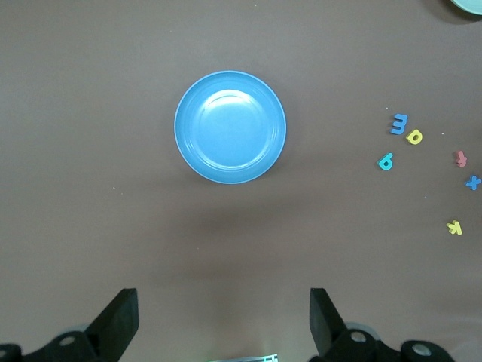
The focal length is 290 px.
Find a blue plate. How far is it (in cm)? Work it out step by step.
Position in the image: (230, 122)
Edges: (230, 71), (230, 183)
Size in the image = 183 - 71 = 112 px
Physical size ≈ 19.7 cm
Distance = focal length * physical size / size in the image = 290 * 19.7 / 112 = 51.0 cm
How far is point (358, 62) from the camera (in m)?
0.517
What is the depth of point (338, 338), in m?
0.109
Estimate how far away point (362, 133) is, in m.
0.550
